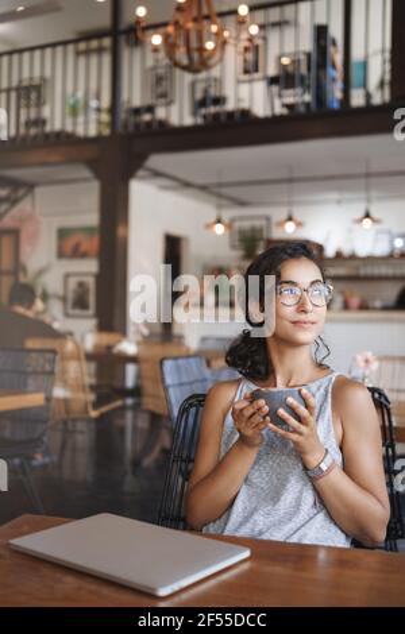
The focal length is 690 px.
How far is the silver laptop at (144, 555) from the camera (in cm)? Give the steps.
Opposite edges: (9, 541), (250, 555)
Real size ≈ 32.7 cm
Apparent size = √((250 - 9)² + (555 - 541)²) = 241 px
Depth = focal length · real size / apparent size = 690 · 32.7 / 241 = 93.6 cm
